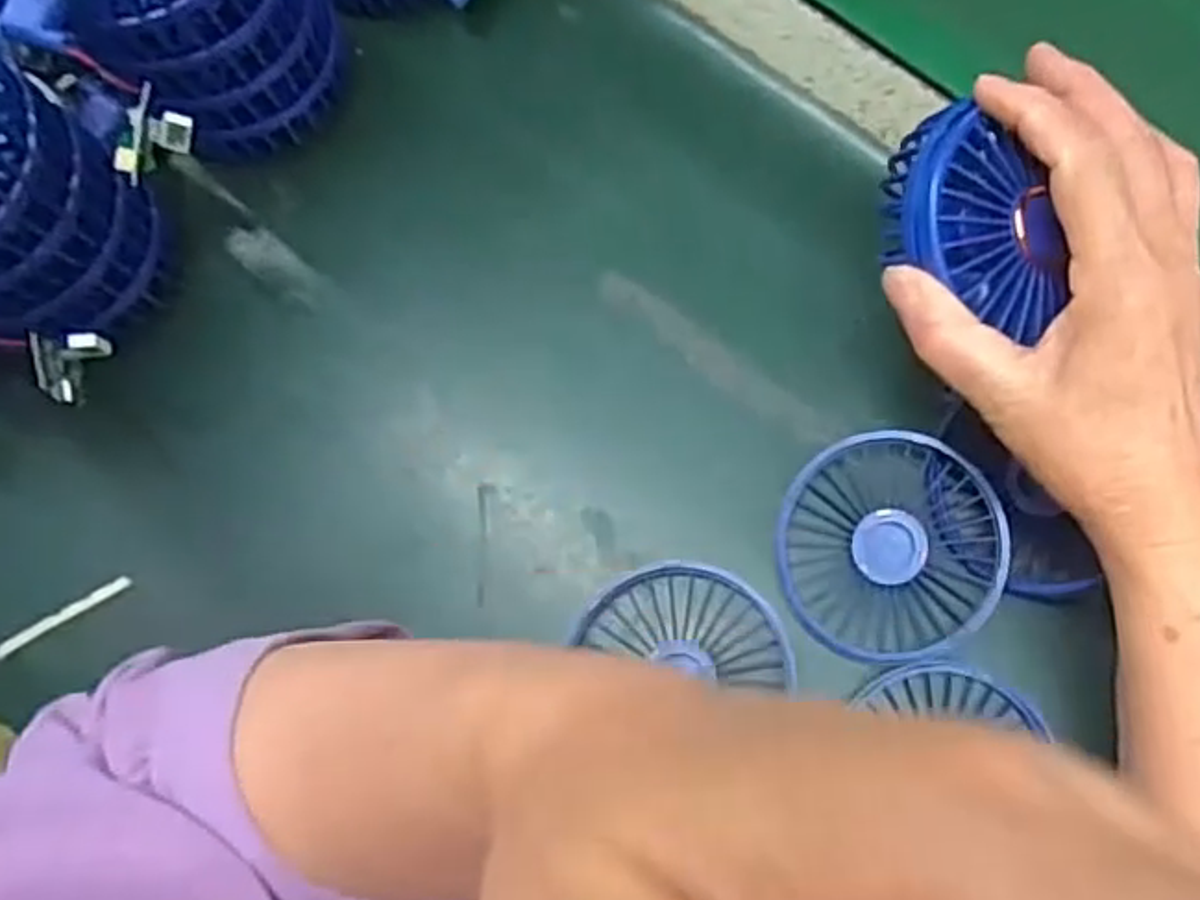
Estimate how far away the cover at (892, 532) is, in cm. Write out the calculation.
Edges: (775, 546), (1010, 546)
Physical size ≈ 9.3 cm
Size in pixels = 1010 - 775 = 235 px
Focal length ≈ 1030 px
Depth = focal length · physical size / size in pixels = 1030 · 9.3 / 235 = 40.8 cm
